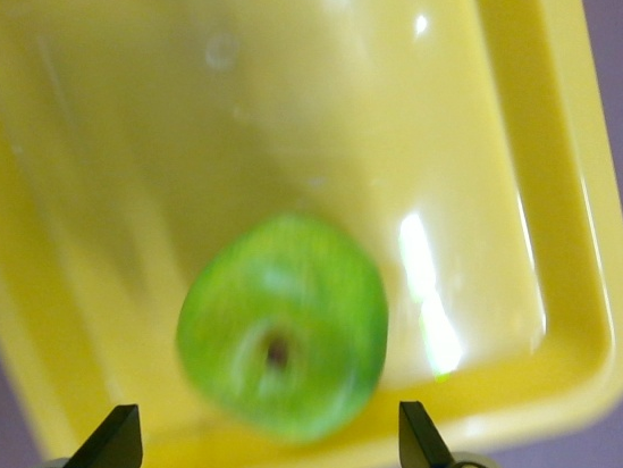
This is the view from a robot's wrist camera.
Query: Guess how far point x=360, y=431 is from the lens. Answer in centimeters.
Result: approx. 19.0 cm
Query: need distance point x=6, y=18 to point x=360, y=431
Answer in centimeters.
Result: approx. 24.3 cm
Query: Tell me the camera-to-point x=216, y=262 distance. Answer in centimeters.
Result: approx. 14.5 cm
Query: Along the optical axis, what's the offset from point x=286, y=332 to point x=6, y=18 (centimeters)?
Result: approx. 6.0 cm
